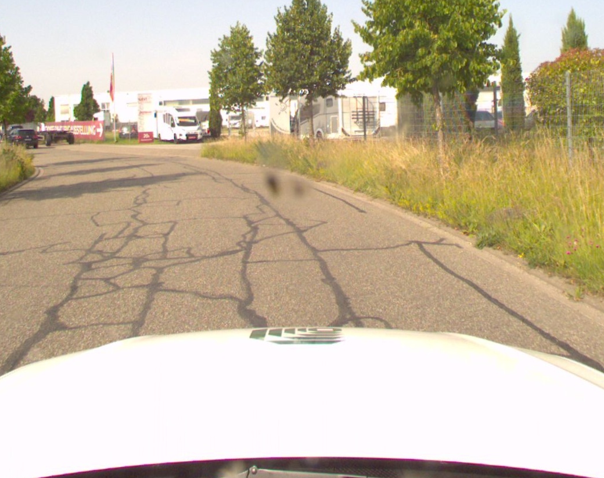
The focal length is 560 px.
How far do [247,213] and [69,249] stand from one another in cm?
276

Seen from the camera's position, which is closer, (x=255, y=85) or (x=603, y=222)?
(x=603, y=222)

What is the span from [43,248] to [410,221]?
480cm

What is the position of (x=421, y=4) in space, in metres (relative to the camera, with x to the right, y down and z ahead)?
(2.07, -3.95, 9.18)

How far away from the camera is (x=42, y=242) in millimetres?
7321

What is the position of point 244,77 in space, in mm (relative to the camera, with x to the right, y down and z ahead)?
(-2418, -6652, 22838)

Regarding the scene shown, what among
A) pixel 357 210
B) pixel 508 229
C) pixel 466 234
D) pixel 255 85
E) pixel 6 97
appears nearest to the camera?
pixel 508 229

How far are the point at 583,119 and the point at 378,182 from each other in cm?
428

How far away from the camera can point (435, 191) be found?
8.79 m

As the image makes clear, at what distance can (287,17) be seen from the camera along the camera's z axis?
16.5m

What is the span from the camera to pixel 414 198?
29.2 feet

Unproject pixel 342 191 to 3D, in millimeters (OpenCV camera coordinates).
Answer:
(802, -970, 11328)

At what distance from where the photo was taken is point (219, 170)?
16.5m

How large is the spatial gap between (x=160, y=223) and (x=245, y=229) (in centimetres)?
148

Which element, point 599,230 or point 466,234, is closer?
point 599,230

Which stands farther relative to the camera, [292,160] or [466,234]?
[292,160]

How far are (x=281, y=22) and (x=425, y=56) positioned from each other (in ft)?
29.4

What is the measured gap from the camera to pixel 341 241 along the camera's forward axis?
6.87 metres

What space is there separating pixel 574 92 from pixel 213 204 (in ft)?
23.8

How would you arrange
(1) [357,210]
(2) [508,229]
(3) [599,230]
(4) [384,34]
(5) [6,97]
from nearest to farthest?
(3) [599,230] < (2) [508,229] < (1) [357,210] < (4) [384,34] < (5) [6,97]

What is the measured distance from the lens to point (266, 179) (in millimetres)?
13596

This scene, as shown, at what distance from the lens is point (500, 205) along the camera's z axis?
6978mm

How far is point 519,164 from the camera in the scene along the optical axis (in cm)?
765
